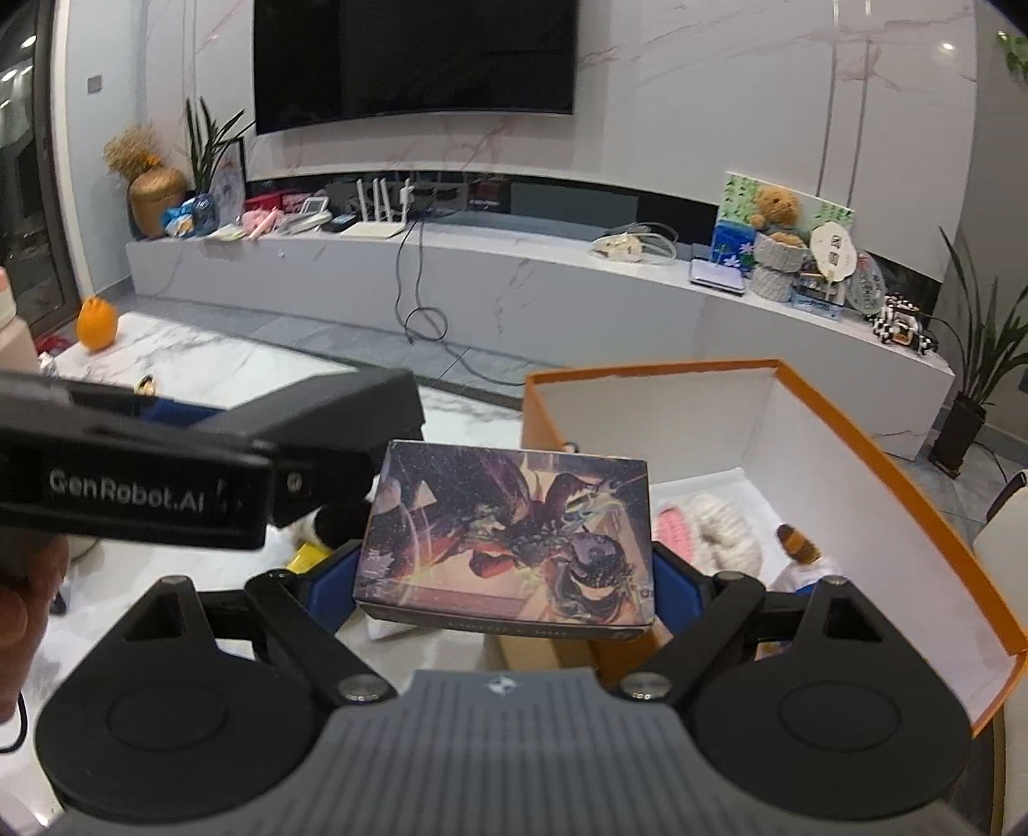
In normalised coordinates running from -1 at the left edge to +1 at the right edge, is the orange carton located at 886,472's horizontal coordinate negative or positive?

Positive

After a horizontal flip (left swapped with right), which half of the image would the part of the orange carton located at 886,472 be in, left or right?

Left

